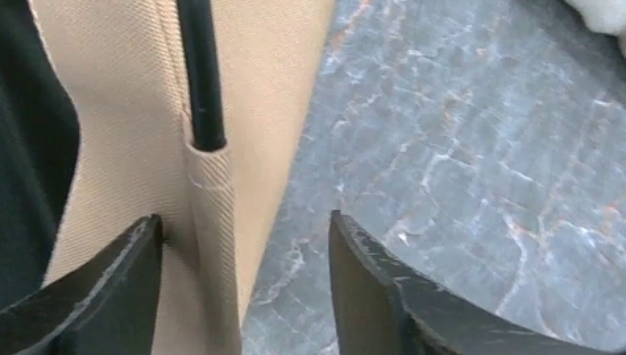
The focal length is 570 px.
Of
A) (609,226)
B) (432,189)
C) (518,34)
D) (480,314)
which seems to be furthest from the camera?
(518,34)

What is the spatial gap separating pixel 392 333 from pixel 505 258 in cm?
28.6

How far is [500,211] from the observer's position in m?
0.363

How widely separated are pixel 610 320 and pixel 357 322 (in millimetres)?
299

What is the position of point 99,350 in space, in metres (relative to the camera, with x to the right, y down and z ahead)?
(-0.031, 0.025, 0.081)

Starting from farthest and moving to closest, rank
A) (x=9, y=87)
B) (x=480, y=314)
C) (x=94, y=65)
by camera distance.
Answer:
(x=9, y=87) > (x=94, y=65) > (x=480, y=314)

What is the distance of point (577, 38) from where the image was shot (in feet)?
1.481

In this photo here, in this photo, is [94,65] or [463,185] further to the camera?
[463,185]

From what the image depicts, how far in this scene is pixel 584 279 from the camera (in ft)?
1.178

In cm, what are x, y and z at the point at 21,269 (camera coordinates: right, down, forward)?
(-14.4, 4.6, 26.8)

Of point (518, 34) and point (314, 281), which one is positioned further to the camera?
point (518, 34)

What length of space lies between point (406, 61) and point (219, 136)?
12.02 inches

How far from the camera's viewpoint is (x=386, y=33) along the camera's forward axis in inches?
15.85

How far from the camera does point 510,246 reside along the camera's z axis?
1.163 ft

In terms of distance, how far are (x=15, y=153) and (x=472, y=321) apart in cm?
27.0

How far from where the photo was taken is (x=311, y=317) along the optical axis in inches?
11.88

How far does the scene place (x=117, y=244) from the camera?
0.115 meters

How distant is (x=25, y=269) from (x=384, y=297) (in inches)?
9.22

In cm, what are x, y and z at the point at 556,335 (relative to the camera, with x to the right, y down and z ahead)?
(13.5, 8.9, 33.7)

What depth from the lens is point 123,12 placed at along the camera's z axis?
0.367 feet

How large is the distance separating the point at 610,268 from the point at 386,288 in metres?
0.321

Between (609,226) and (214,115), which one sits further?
(609,226)

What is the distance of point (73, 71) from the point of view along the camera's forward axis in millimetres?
130
